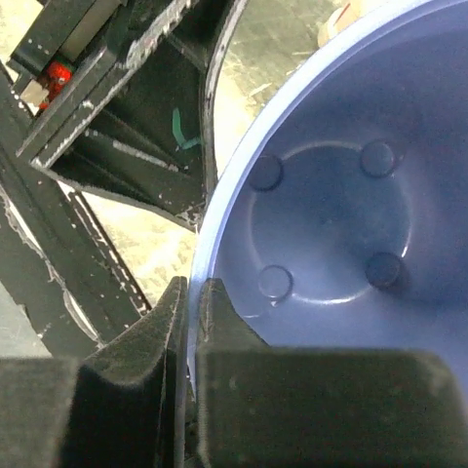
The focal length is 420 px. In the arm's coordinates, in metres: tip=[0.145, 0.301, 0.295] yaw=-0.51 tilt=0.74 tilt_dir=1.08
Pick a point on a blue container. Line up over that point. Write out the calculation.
Blue container: at (413, 221)
Spot straight below the gripper: (216, 213)
Error right in the picture ≈ 0.110 m
Error up in the picture ≈ 0.014 m
Picture right, in the arm's axes = (cos(yaw), sin(yaw)) = (cos(-0.51), sin(-0.51)) = (0.873, -0.488)
Picture up, in the arm's axes = (-sin(yaw), cos(yaw)) = (0.488, 0.873)
Move = error right × picture right + error up × picture up = 0.110 × (0.873, -0.488) + 0.014 × (0.488, 0.873) = (0.103, -0.041) m
Target = tip + move = (0.145, 0.301) + (0.103, -0.041) = (0.248, 0.260) m
Length of the move = √(0.103² + (-0.041)²) = 0.111 m
Lined up before the move (within 0.02 m)? 0.111 ≥ 0.02, so no
